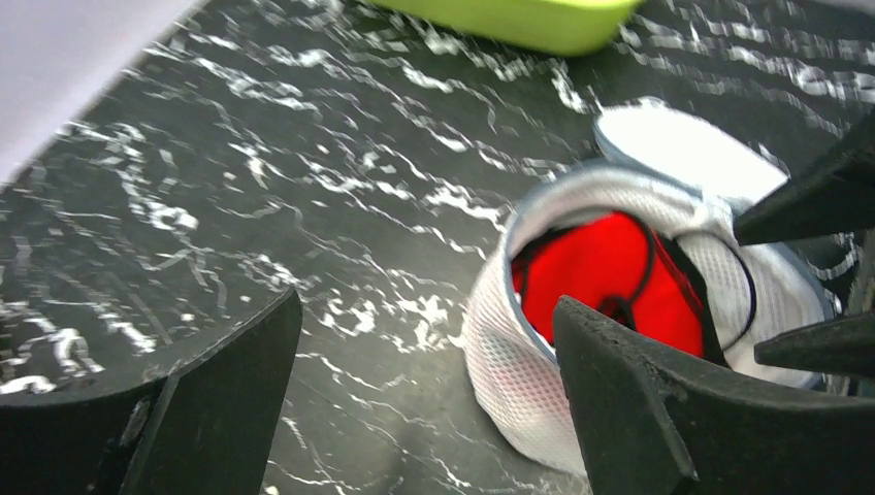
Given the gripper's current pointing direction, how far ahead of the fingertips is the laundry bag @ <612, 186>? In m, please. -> About 0.126m, forward only.
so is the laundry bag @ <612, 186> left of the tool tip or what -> No
